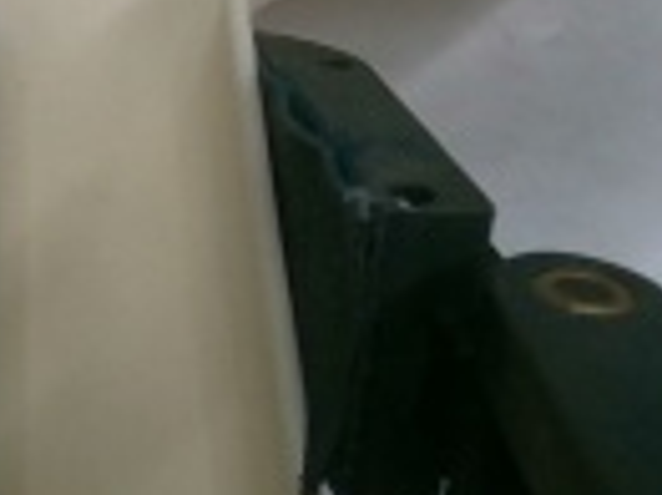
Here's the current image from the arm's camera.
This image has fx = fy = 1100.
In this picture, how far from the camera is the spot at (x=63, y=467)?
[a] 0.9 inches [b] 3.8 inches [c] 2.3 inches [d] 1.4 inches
b
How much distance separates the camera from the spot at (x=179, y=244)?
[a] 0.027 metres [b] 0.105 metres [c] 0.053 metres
b
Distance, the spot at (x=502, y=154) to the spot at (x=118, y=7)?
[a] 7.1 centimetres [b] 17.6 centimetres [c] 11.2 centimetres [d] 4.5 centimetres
a
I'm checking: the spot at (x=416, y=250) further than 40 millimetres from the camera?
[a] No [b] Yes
b
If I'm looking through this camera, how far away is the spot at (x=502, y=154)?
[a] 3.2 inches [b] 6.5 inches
b
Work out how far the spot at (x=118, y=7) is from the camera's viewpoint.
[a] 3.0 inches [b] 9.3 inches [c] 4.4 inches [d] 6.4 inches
c
